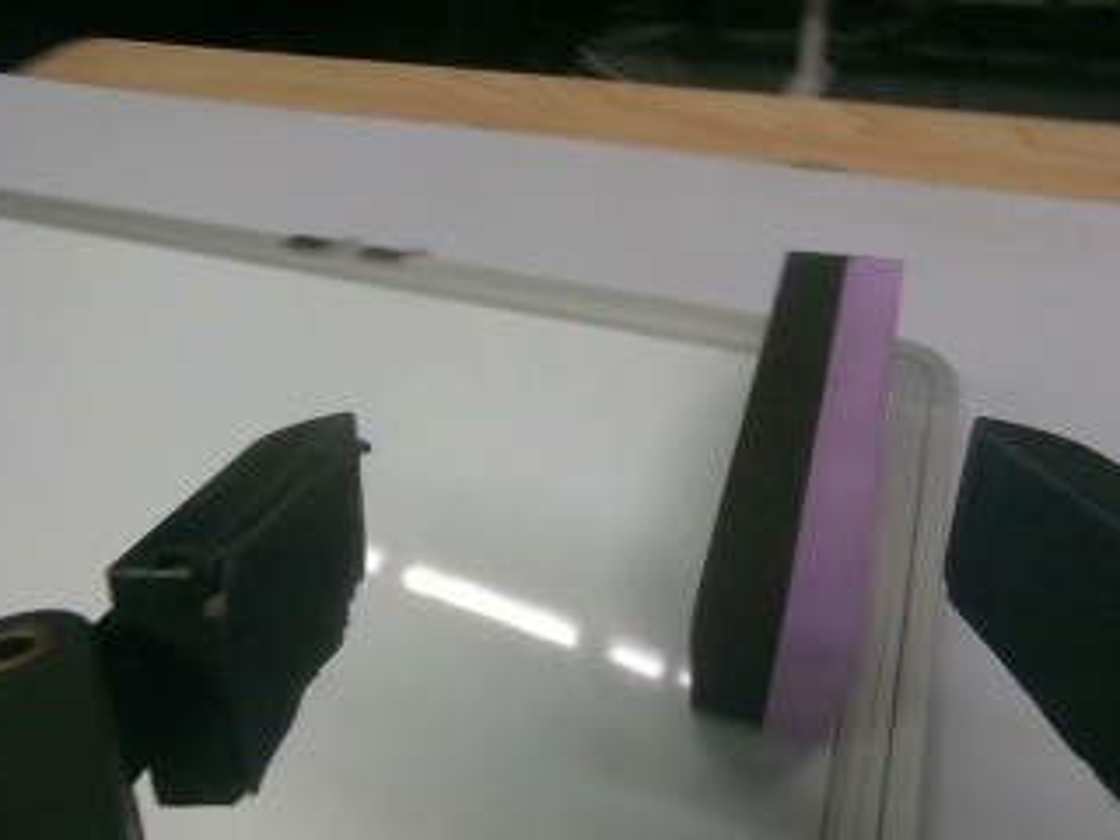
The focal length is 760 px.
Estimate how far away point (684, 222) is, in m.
0.297
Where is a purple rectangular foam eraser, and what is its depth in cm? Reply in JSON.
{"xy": [785, 582], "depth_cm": 13.3}
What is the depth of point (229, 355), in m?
0.260
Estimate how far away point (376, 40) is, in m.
1.370
